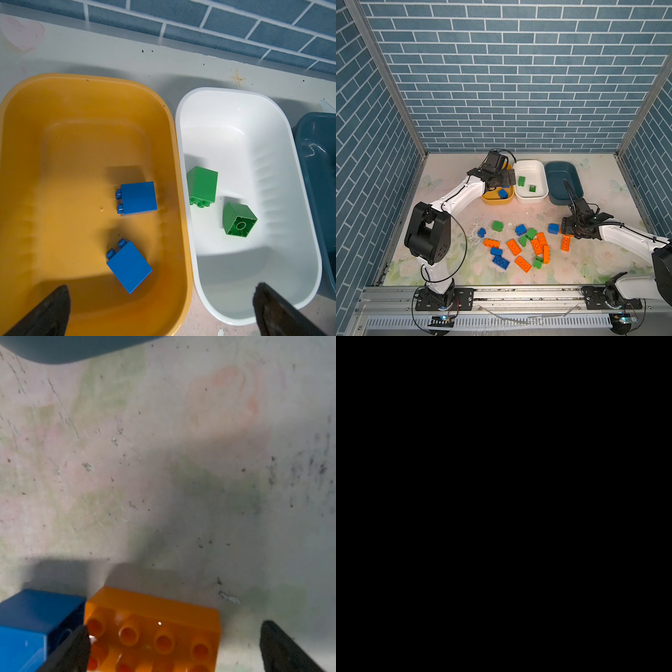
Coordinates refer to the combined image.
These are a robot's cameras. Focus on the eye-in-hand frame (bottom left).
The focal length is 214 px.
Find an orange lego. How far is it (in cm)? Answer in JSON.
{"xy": [153, 638], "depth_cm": 9.4}
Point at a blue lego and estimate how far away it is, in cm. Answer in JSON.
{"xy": [19, 635], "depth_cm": 9.4}
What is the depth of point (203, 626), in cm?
9.5
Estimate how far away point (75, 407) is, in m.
0.11
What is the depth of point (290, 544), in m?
0.10
